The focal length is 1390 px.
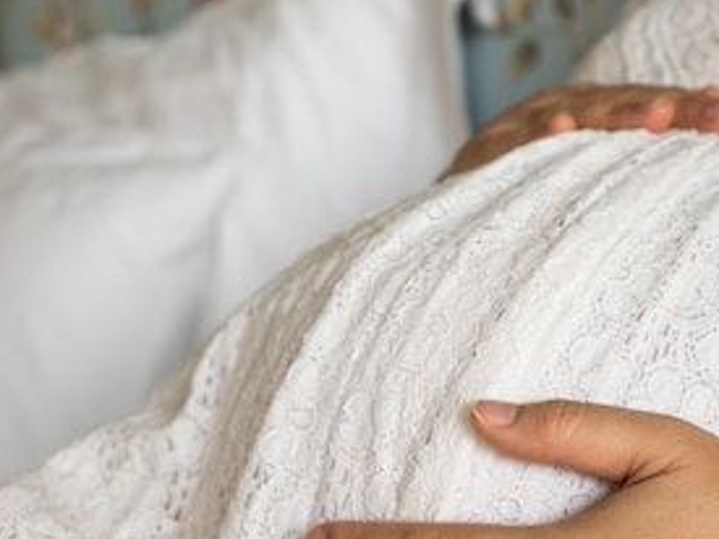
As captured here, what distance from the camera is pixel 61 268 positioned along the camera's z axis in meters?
1.23

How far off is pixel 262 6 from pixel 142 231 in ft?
0.91

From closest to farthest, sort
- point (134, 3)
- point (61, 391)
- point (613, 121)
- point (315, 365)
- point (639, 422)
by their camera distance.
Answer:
point (639, 422) → point (315, 365) → point (613, 121) → point (61, 391) → point (134, 3)

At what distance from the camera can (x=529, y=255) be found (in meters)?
0.67

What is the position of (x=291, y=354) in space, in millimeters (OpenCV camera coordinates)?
(-34, 43, 699)

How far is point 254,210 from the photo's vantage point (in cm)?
127

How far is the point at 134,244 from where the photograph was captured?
4.04ft

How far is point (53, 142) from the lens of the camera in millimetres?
1377

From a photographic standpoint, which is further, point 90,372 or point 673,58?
point 90,372

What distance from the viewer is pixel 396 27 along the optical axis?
1.30 m

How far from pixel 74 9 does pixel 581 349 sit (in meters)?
1.36

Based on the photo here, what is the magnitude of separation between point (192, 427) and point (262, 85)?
0.62 meters

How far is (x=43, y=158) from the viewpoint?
1346 mm

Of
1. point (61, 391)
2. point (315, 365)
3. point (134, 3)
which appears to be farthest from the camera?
point (134, 3)

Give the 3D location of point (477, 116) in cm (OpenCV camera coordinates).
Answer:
(11, -15, 136)

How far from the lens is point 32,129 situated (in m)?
1.42

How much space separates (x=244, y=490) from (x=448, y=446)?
11 centimetres

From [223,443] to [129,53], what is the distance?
2.93 feet

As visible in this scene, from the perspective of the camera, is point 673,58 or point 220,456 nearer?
point 220,456

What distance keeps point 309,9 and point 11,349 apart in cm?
42

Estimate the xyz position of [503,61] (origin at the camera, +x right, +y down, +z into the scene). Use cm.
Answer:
(14, -20, 133)

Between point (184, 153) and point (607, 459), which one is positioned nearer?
point (607, 459)

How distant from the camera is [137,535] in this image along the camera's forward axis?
2.40 ft
